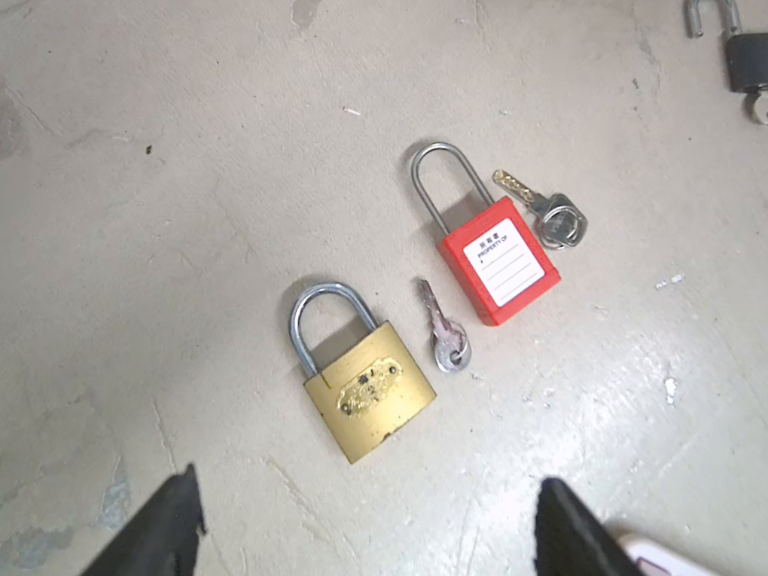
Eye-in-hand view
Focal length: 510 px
If the gripper moved a little to the left in this view, would it get closer to the small silver key at pixel <449, 336>?
A. no
B. yes
-> A. no
To drag a selection box from the center of the brass padlock at pixel <368, 393> to the center of the red padlock at pixel <504, 270> in top-origin pixel coordinates, would the y displacement be negative or positive?
A. negative
B. positive
-> A. negative
Suppose the small silver key at pixel <449, 336> was the goal and the gripper had been traveling to the right as the camera sees it. Has it stopped short or overshot?
A. overshot
B. stopped short
-> B. stopped short
Would sliding the brass padlock at pixel <368, 393> rightward in the image start closing the horizontal gap to the red padlock at pixel <504, 270>?
A. yes
B. no
-> A. yes
If x-coordinates increased from the right edge toward the left edge, would the brass padlock at pixel <368, 393> have a lower x-coordinate than the red padlock at pixel <504, 270>?
A. no
B. yes
-> A. no
